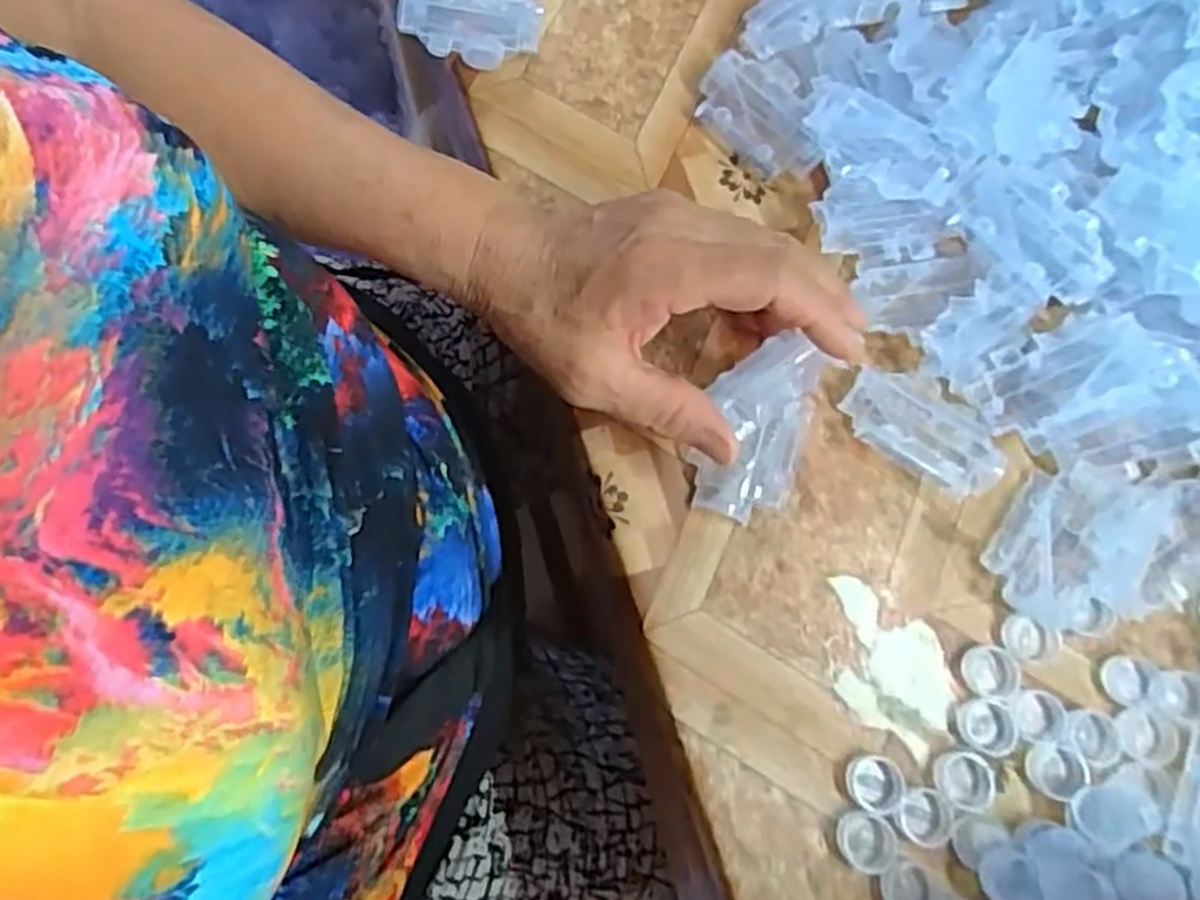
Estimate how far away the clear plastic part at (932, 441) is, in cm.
36.3
